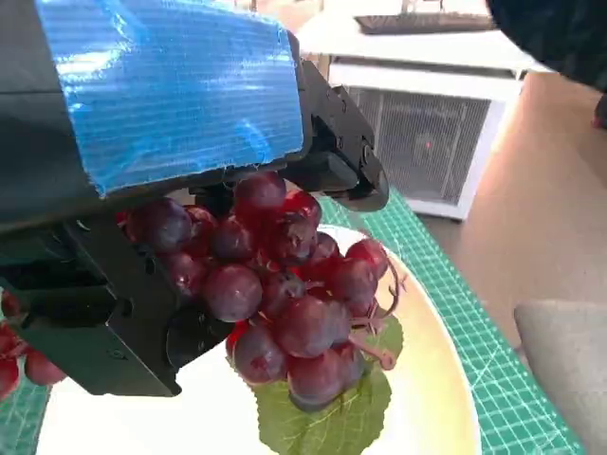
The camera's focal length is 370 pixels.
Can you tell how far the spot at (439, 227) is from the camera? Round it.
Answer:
1.6m
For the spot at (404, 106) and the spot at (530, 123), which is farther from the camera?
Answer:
The spot at (530, 123)
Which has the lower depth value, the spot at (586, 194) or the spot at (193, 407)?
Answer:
The spot at (193, 407)
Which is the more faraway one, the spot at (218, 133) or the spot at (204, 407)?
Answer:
The spot at (204, 407)
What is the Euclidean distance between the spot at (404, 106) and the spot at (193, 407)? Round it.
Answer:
1.4m
